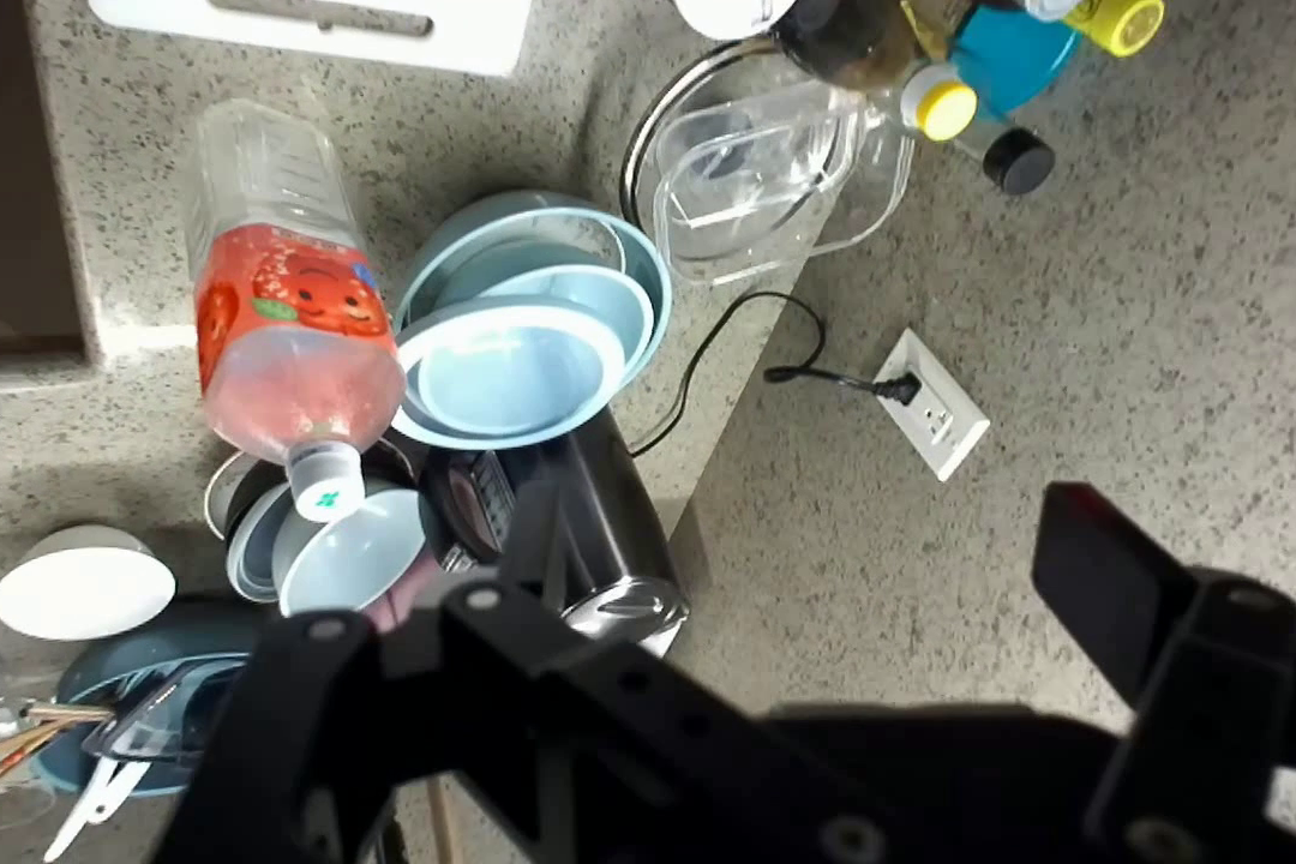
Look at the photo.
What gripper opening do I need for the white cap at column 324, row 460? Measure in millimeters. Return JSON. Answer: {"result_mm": 31}
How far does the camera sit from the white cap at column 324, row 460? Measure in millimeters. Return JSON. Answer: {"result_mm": 398}
